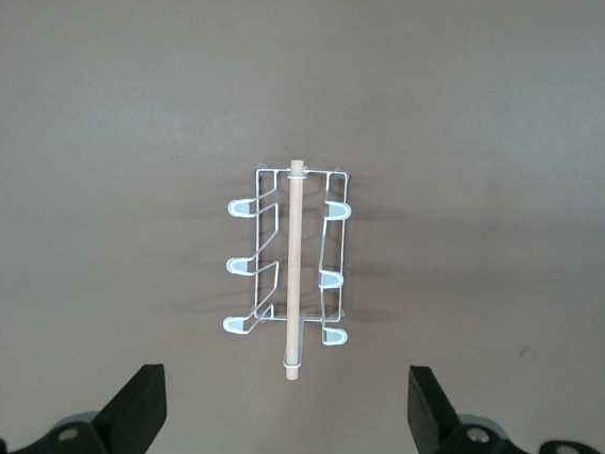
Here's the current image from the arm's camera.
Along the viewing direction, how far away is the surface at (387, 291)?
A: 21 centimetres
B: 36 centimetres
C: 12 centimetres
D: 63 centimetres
D
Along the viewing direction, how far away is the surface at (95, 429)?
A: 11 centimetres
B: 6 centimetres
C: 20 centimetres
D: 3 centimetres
A
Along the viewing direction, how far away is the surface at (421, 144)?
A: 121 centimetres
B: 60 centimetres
B
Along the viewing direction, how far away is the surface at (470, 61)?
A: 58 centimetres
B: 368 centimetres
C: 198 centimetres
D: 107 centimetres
A
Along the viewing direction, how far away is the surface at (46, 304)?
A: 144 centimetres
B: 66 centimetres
B
